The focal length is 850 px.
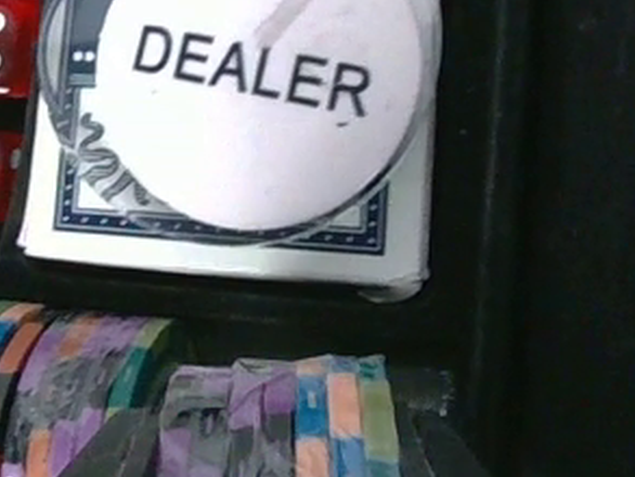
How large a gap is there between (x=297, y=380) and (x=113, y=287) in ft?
0.186

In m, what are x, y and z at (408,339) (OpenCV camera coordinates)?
(0.014, 0.015, 0.134)

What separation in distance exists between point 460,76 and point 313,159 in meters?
0.028

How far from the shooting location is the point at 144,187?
0.130 m

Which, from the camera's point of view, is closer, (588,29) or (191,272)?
(588,29)

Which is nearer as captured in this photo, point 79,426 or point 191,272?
point 79,426

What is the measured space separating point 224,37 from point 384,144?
0.028 metres

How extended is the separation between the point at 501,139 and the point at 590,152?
1.2 cm

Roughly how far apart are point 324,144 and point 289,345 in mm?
36

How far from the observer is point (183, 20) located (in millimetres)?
120

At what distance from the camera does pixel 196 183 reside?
12.1 centimetres

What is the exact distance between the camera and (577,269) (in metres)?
0.118

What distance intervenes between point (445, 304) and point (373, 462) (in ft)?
0.173

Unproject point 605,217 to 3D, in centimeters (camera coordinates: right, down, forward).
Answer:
(3.9, -0.3, 11.7)

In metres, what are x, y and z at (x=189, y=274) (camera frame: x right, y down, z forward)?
(-0.021, 0.006, 0.139)

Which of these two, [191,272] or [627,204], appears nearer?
[627,204]

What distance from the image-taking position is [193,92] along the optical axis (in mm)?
120

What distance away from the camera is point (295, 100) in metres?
0.118

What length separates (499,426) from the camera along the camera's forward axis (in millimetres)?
121

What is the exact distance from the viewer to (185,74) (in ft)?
0.394

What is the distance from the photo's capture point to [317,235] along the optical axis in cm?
13.1
